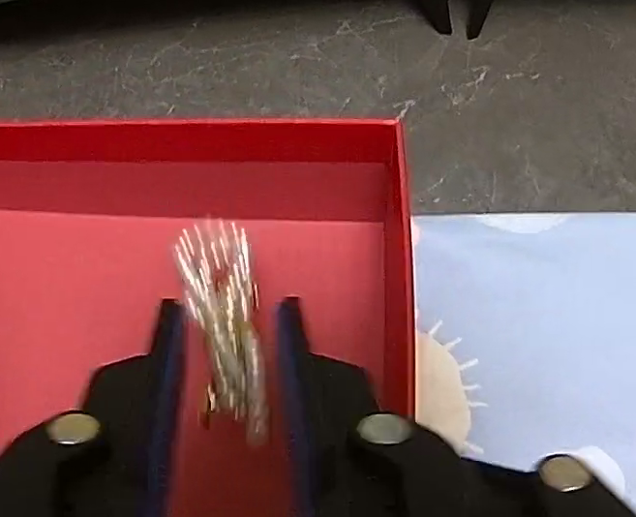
Q1. Depth estimate for the surface at <542, 383>, please.
a) 3.8 centimeters
b) 8.1 centimeters
c) 1.8 centimeters
d) 17.1 centimeters
A1. d

Q2. Tell me the depth offset from the surface at <179, 175> to the surface at <501, 88>.
a) 31.1 centimeters
b) 57.2 centimeters
A2. b

Q3. For this image, is the camera closer to the surface at <7, 428> or not, when compared with the surface at <359, 415>?
a) No
b) Yes
A3. a

Q4. Checking: how far is the surface at <525, 500> from my camera right now?
a) 3.4 centimeters
b) 7.3 centimeters
A4. b

Q5. the surface at <446, 414> further than 30 centimeters from cam
a) Yes
b) No
A5. b

Q6. Give an estimate of the distance between the surface at <179, 175> and the surface at <446, 414>.
a) 11.1 centimeters
b) 23.1 centimeters
A6. a

